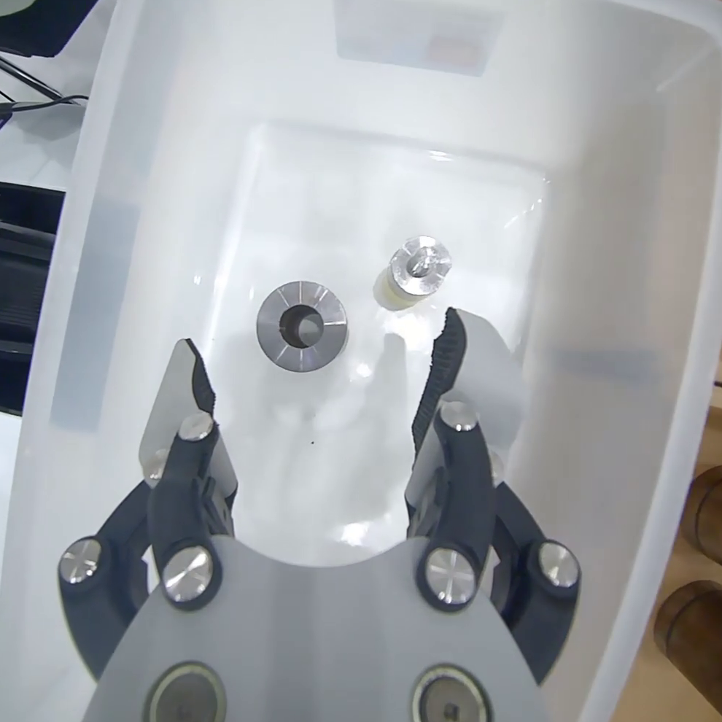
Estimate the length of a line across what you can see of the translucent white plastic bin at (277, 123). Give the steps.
Real size ~ 19.3 cm
Opposite edges: (42, 321), (708, 395)
Size in the image = sqrt((708 - 42)**2 + (395 - 321)**2) = 670 px
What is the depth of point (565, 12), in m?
0.100
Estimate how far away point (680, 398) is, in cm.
8.9
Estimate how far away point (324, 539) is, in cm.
19.3
